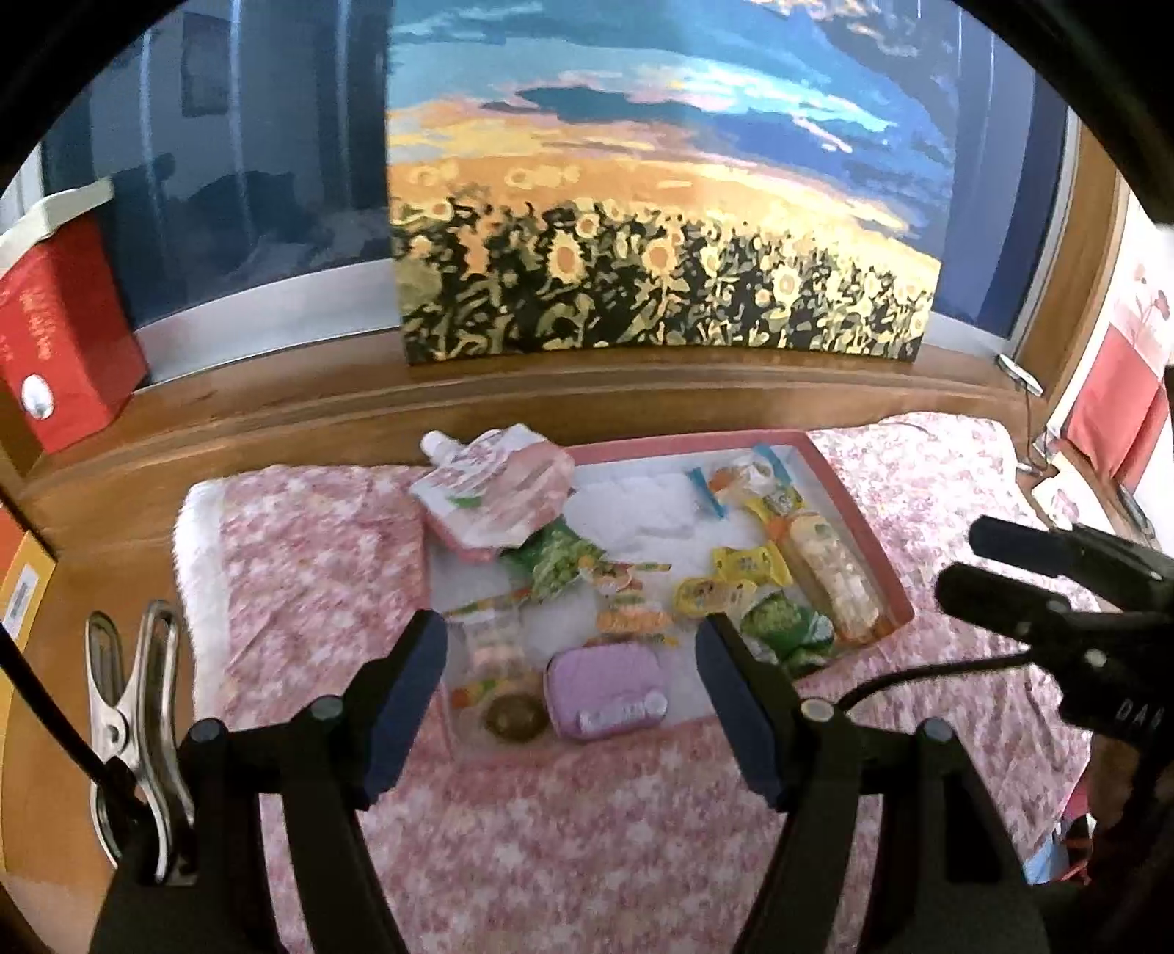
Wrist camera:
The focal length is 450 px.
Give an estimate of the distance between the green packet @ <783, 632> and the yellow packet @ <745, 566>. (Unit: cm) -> 5.1 centimetres.
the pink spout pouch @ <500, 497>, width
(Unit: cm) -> 7.8 centimetres.
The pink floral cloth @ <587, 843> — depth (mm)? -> 161 millimetres.
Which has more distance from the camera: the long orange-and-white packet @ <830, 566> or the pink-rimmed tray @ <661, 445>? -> The pink-rimmed tray.
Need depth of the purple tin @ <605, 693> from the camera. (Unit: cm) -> 19.4 centimetres.
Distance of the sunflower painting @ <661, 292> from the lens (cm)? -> 27.5 centimetres.
